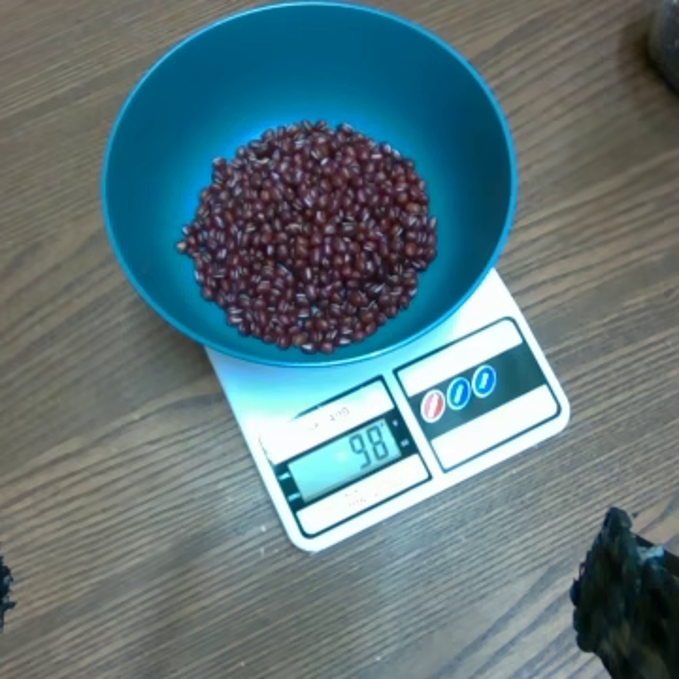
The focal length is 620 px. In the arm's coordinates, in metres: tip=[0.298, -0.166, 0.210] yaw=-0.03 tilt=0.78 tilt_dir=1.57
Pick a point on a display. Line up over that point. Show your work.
Display: at (363, 451)
Going straight down, the gripper lands at: (311, 551)
Gap right in the picture ≈ 0.025 m
Gap up in the picture ≈ 0.046 m
Picture right, in the arm's axes = (cos(yaw), sin(yaw)) = (cos(-0.03), sin(-0.03)) = (1.000, -0.030)
Picture up, in the arm's axes = (-sin(yaw), cos(yaw)) = (0.030, 1.000)
Move = gap right * picture right + gap up * picture up = 0.025 * (1.000, -0.030) + 0.046 * (0.030, 1.000) = (0.026, 0.045) m
New position = tip + move = (0.298, -0.166) + (0.026, 0.045) = (0.324, -0.121) m
Length of the move = sqrt(0.026^2 + 0.045^2) = 0.052 m
Lined up to begin with (within 0.02 m)? 0.052 >= 0.02, so no
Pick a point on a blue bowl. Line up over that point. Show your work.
Blue bowl: at (287, 65)
Going straight down, the gripper lands at: (311, 551)
Gap right in the picture ≈ -0.013 m
Gap up in the picture ≈ 0.222 m
Picture right, in the arm's axes = (cos(yaw), sin(yaw)) = (cos(-0.03), sin(-0.03)) = (1.000, -0.030)
Picture up, in the arm's axes = (-sin(yaw), cos(yaw)) = (0.030, 1.000)
Move = gap right * picture right + gap up * picture up = -0.013 * (1.000, -0.030) + 0.222 * (0.030, 1.000) = (-0.006, 0.222) m
New position = tip + move = (0.298, -0.166) + (-0.006, 0.222) = (0.292, 0.056) m
Length of the move = sqrt((-0.006)^2 + 0.222^2) = 0.222 m
Lined up to begin with (within 0.02 m)? 0.222 >= 0.02, so no
